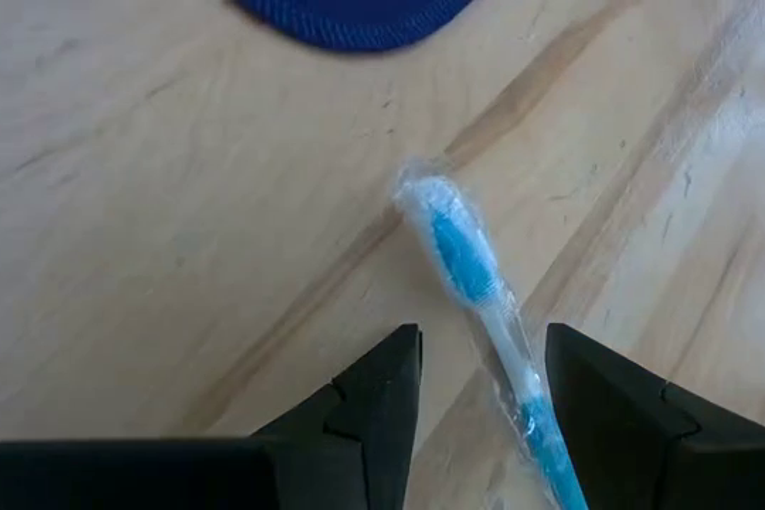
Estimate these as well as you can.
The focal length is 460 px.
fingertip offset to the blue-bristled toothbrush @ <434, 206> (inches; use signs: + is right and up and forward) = [+0, +1, +0]
